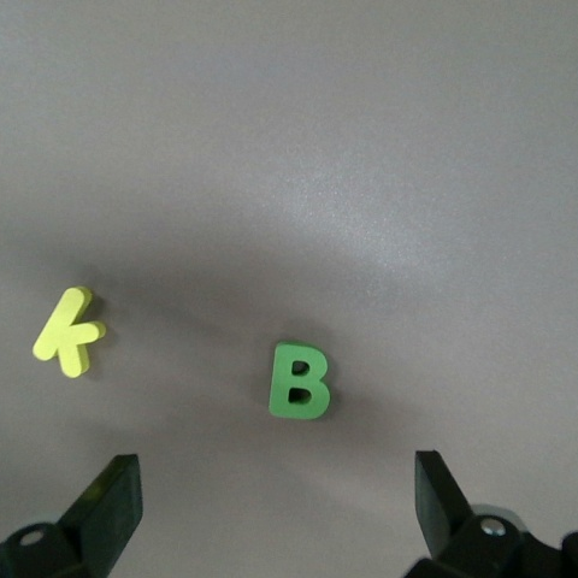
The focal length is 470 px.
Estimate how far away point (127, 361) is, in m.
0.198
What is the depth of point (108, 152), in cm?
19.0
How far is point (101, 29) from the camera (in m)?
0.185
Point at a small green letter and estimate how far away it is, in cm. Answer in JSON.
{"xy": [300, 396], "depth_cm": 19.7}
